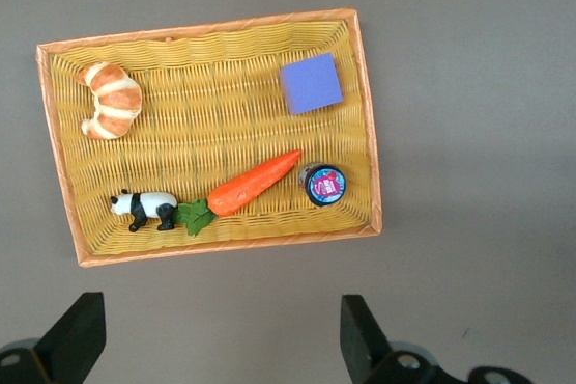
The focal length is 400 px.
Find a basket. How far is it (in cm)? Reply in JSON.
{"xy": [216, 117], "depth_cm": 55.2}
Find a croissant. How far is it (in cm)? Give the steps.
Pixel: (116, 91)
Edge pixels: (106, 63), (114, 138)
Apparent span = √((114 - 106)² + (138 - 63)²) = 75 px
True span ≈ 9.6 cm
Depth = focal length × true span / apparent span = 400 × 9.6 / 75 = 51.2 cm
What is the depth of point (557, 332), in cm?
58.6
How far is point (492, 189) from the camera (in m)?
0.566
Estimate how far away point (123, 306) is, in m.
0.581
